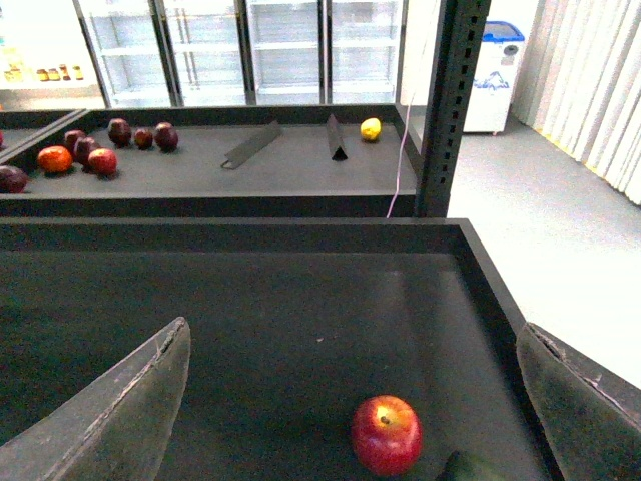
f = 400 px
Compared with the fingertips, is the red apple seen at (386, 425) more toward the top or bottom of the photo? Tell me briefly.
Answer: The red apple seen at (386, 425) is nearer the bottom of the photo than the fingertips.
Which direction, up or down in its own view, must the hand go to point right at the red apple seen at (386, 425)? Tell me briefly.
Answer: In the picture, down.
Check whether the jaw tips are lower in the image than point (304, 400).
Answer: No.
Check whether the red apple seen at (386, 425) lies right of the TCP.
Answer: yes
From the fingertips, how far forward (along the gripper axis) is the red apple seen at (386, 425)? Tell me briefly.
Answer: Roughly 208 mm.
